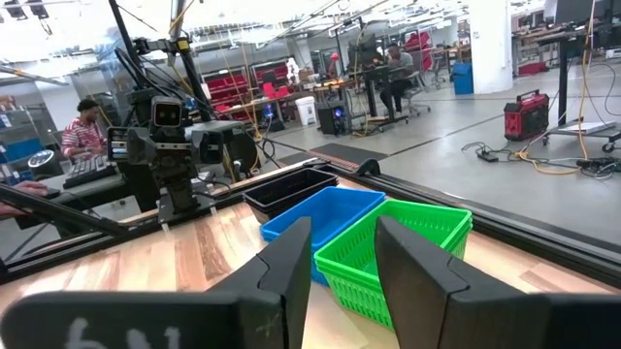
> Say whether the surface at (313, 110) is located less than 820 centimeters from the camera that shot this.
yes
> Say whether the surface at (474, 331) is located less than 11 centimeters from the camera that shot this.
yes
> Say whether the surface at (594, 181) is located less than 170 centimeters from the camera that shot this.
no
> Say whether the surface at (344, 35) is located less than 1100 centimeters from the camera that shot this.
yes
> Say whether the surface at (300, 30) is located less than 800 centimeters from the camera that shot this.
yes
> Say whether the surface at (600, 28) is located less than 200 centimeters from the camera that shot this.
no
